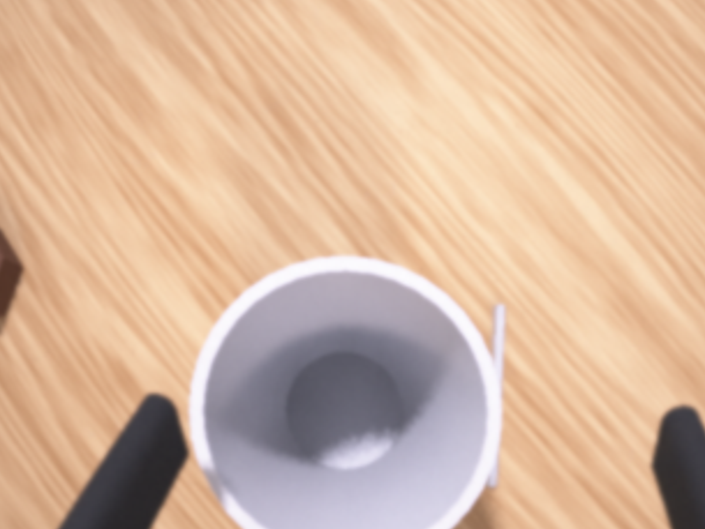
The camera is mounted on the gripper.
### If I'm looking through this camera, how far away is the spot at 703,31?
Close to 29.7 centimetres.

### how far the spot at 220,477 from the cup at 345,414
That's roughly 10.7 centimetres.

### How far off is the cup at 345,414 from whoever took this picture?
It's roughly 24.9 centimetres from the lens.

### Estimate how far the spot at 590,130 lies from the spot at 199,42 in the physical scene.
Close to 18.4 centimetres.

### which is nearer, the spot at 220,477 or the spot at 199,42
It looks like the spot at 220,477 is nearer.

